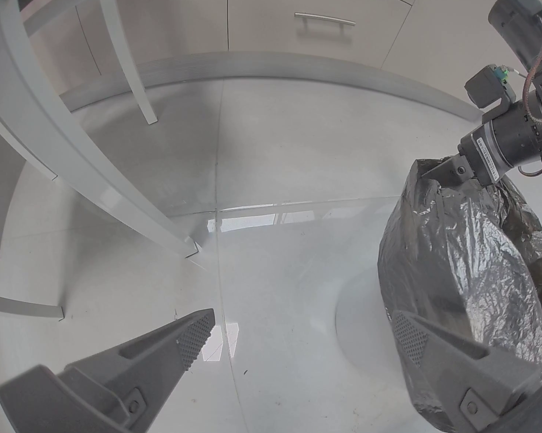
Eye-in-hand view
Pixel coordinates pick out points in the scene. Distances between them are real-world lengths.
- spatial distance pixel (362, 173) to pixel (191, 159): 38.9 centimeters
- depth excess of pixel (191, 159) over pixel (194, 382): 16.3 centimeters
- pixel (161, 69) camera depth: 44.8 centimeters
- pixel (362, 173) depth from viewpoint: 41.2 centimeters
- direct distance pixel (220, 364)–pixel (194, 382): 5.6 centimeters
